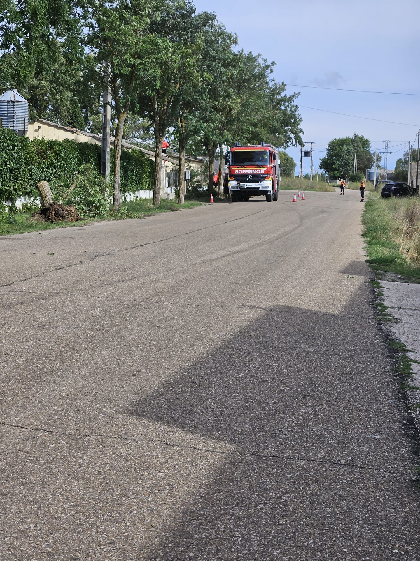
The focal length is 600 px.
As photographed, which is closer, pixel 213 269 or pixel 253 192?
pixel 213 269

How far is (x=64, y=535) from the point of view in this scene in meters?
2.75

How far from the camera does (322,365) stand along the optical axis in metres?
5.43

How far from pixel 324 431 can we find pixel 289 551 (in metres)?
1.38

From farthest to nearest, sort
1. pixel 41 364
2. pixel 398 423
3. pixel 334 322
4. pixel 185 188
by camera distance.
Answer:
pixel 185 188 → pixel 334 322 → pixel 41 364 → pixel 398 423

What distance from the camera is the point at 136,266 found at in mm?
10867

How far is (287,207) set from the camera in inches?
1364

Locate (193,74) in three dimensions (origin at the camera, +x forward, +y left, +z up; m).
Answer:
(27.72, 0.76, 9.57)

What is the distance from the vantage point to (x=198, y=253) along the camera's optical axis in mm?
12984

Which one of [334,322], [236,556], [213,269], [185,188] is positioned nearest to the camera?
[236,556]

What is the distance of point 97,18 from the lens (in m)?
22.7

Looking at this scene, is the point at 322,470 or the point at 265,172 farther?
the point at 265,172

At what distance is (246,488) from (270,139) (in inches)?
2076

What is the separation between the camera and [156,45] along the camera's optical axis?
77.6 ft

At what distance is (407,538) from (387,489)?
45 centimetres

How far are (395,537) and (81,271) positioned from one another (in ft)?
26.2

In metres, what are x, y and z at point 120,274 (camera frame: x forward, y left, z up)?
(9.91, 1.49, 0.10)

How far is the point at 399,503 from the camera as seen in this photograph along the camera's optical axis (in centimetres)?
312

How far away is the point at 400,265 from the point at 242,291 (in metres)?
5.13

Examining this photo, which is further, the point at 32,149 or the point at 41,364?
the point at 32,149

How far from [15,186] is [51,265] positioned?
11.8m

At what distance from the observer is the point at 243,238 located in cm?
1672

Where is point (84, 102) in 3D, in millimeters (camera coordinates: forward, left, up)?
(24562, 5151, 7308)
